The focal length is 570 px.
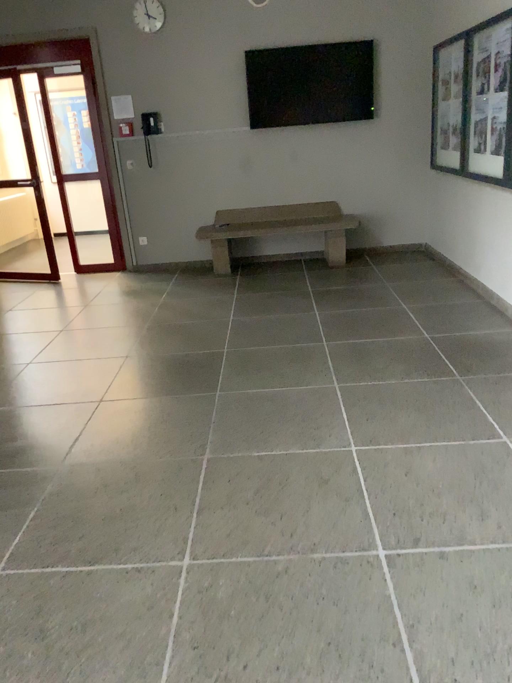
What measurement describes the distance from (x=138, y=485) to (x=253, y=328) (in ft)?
6.65

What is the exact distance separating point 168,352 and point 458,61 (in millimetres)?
3336

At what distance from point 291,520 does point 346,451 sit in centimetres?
54

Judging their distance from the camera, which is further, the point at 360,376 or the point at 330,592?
the point at 360,376

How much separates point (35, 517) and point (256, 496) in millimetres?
904

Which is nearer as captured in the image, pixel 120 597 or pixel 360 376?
pixel 120 597

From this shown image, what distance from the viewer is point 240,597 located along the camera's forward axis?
1818 mm

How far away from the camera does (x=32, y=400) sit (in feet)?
11.1

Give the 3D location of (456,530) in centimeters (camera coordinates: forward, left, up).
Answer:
(203, -72, -71)

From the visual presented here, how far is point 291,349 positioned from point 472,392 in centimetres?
124

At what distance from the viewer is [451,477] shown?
2.33 m

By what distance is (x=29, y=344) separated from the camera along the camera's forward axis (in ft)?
14.3

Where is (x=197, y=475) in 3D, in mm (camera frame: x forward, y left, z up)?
(2508, 255, -624)

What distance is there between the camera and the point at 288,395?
3.20m

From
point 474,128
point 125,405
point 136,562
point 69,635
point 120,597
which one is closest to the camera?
point 69,635

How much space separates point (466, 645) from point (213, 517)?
996mm

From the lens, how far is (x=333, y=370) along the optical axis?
345 cm

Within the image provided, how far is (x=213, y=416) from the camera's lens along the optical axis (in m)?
3.02

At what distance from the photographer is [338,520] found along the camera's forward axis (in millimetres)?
2145

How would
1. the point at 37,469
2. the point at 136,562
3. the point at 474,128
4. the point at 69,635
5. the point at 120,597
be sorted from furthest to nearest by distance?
1. the point at 474,128
2. the point at 37,469
3. the point at 136,562
4. the point at 120,597
5. the point at 69,635

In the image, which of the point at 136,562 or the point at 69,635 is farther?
the point at 136,562

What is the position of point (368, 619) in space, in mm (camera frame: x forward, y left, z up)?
(1708, -341, -860)

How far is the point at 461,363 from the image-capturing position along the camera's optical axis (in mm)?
3396
